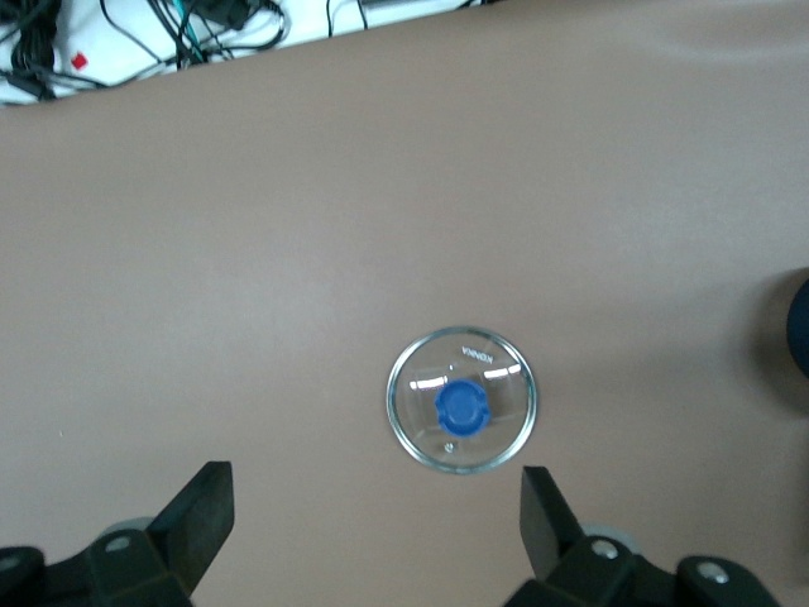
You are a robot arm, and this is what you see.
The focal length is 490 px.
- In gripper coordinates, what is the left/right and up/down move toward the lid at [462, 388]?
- right: 2.6 inches and down: 2.2 inches
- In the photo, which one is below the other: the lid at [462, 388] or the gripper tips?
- the gripper tips
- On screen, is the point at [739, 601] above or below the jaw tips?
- below
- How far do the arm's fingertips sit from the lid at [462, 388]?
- 14.5 inches
